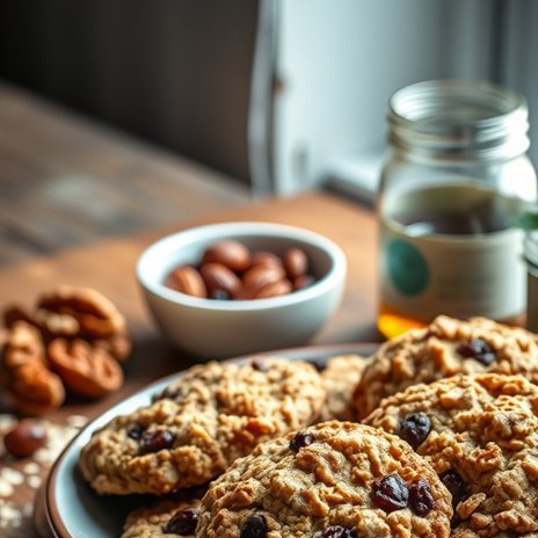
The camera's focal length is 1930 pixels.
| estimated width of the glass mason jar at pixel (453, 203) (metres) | 0.069 |
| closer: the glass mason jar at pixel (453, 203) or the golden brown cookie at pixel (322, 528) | golden brown cookie |
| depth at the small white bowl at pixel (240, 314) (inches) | 33.4 |
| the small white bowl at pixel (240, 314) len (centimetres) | 8.9 |
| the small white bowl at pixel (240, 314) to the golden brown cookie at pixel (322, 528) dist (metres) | 0.230 |
